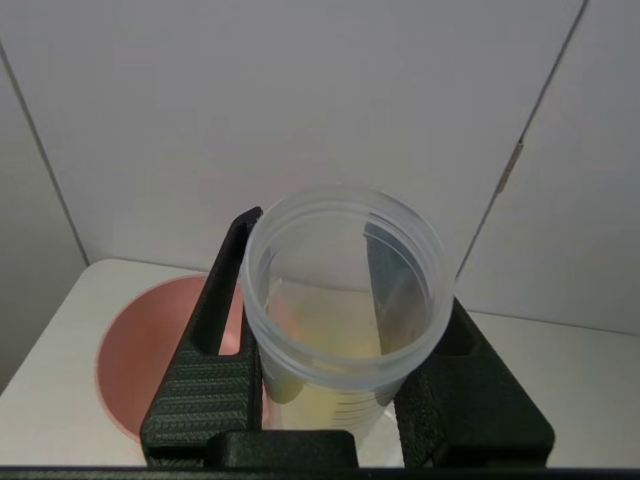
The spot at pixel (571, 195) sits 36.3 cm from the camera.
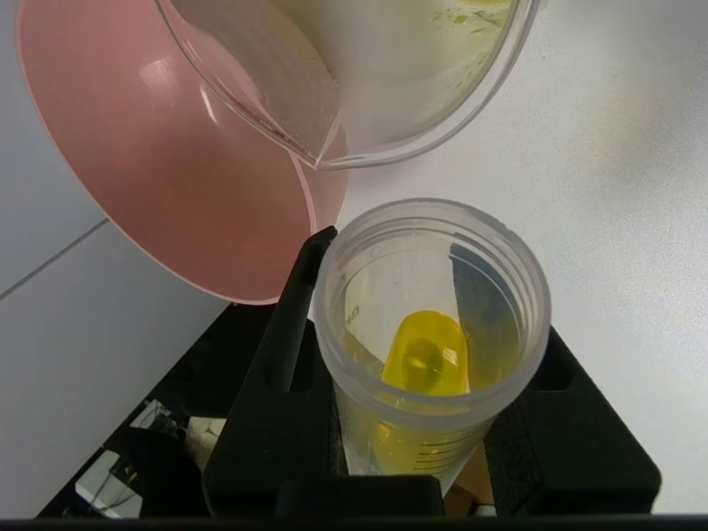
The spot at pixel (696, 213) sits 17.9 cm from the camera.
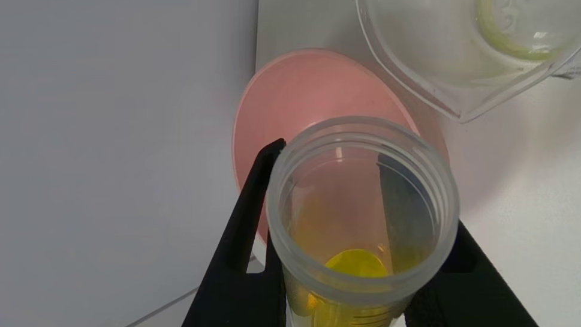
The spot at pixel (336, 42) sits 28.1 cm from the camera.
